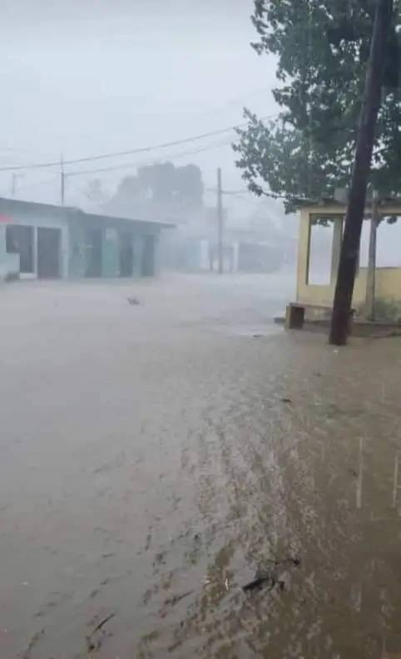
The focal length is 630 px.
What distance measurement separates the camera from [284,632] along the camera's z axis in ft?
8.94

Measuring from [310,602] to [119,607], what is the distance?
2.92 ft

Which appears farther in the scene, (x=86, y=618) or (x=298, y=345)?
(x=298, y=345)

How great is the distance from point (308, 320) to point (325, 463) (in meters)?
10.0

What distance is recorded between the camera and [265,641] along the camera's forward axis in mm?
2670

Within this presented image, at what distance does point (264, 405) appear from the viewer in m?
6.97

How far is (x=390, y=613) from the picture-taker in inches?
113

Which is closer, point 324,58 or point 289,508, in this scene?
point 289,508

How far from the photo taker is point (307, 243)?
1497 centimetres

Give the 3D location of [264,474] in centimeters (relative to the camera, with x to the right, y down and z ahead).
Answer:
(48, 109, 473)

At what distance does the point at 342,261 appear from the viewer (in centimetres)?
1134

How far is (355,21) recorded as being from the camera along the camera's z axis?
12688 mm

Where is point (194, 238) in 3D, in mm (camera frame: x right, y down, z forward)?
(-535, -7768, 53875)

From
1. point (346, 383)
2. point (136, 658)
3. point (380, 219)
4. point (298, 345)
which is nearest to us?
point (136, 658)

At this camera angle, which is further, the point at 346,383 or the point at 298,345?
the point at 298,345

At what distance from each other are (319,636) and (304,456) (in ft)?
8.09

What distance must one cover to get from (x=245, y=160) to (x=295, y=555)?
15.3 meters

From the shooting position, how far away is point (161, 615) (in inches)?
112

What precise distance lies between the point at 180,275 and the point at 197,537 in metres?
42.0

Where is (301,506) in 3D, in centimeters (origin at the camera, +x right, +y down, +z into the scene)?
(66, 116, 410)

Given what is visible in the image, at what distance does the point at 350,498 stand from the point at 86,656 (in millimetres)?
2261

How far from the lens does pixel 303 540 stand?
3.61m

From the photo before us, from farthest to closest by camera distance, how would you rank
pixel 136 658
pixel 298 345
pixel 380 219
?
pixel 380 219
pixel 298 345
pixel 136 658
